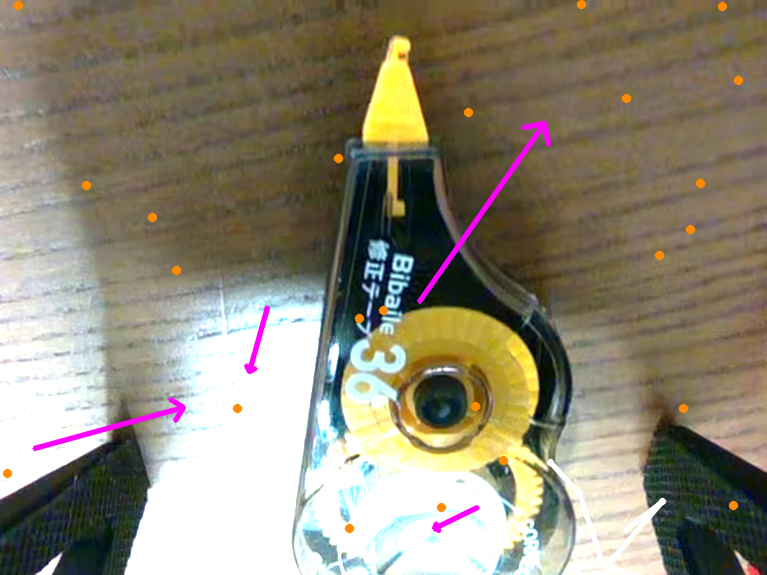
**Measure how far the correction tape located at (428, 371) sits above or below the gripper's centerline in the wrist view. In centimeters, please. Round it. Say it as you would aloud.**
three centimetres up

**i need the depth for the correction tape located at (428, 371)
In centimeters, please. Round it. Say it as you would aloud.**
seven centimetres

